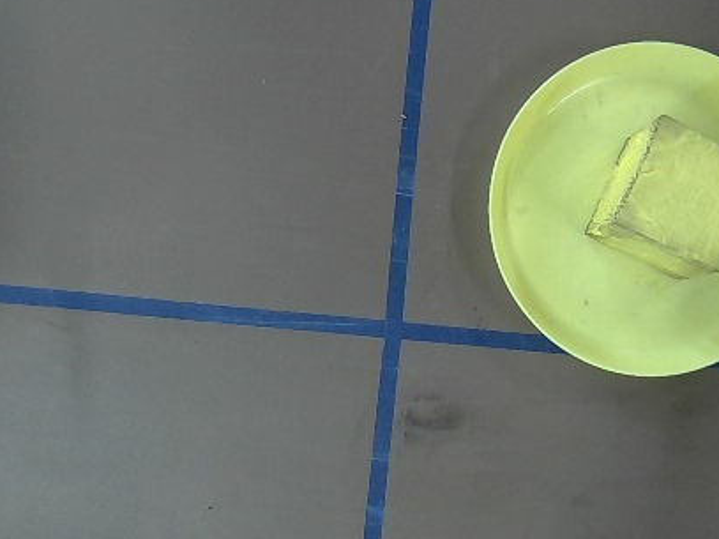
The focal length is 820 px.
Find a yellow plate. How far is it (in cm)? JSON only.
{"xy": [635, 320], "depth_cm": 46.9}
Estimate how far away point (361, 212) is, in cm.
45.9
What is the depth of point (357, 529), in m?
0.466
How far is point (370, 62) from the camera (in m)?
0.457
